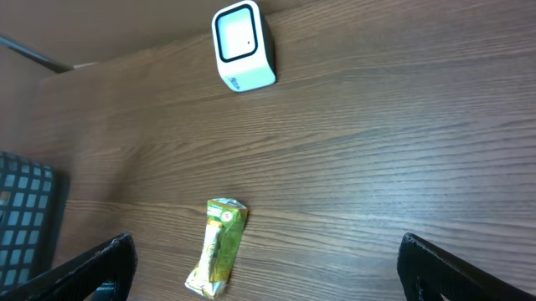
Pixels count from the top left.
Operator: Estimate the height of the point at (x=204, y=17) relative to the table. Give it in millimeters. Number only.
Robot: 29
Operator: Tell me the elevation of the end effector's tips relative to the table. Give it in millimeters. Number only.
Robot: 297
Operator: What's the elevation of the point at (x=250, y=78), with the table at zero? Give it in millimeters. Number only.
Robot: 35
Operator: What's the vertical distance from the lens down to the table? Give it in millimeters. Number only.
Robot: 389
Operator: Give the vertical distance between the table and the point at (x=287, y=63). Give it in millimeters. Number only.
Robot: 0
